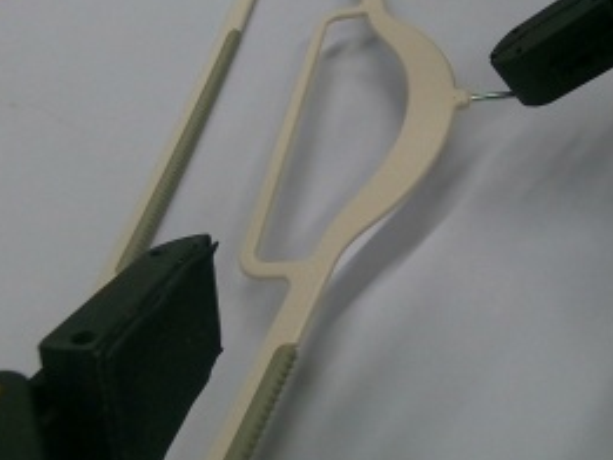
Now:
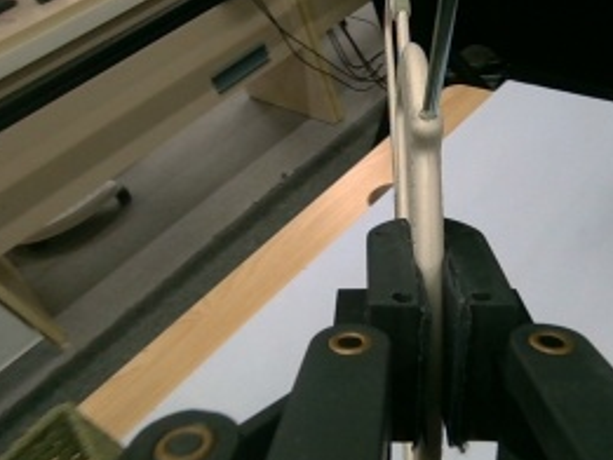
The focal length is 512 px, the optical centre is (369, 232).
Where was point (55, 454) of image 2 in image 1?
out of view
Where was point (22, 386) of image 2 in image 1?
out of view
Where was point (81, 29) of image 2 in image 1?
out of view
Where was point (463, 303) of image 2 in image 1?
on the gripper
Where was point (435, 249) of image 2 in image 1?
moved
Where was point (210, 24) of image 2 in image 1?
out of view
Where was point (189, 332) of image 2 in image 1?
out of view
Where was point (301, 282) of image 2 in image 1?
out of view
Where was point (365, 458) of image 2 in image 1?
on the gripper
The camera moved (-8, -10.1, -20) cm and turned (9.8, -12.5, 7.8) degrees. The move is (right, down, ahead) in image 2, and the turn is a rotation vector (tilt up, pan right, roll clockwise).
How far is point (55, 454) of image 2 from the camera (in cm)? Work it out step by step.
Match in image 1: out of view, so can't triangulate
Estimated depth ≈ 35.4 cm
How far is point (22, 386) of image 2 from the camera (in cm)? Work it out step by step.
Match in image 1: out of view, so can't triangulate
Estimated depth ≈ 136.8 cm
